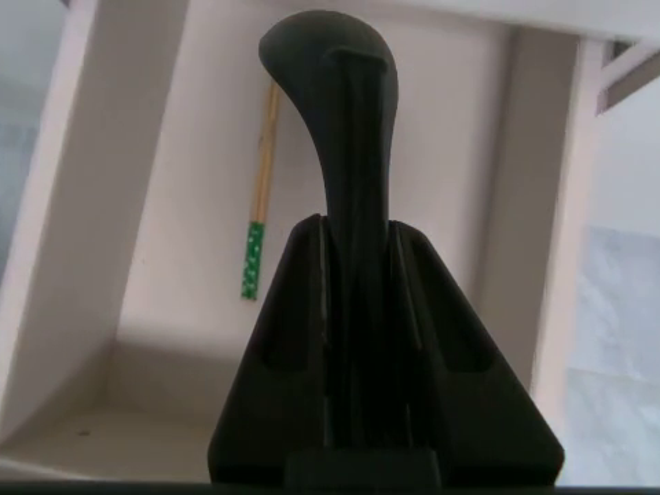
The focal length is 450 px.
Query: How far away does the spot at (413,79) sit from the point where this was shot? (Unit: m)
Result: 0.445
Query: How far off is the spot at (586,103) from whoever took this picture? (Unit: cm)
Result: 31.1
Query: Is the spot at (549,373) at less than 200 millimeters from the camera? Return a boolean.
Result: False
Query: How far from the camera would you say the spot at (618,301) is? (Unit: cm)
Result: 80.3
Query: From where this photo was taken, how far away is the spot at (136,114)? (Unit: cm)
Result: 37.5
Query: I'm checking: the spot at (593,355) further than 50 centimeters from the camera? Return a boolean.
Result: True
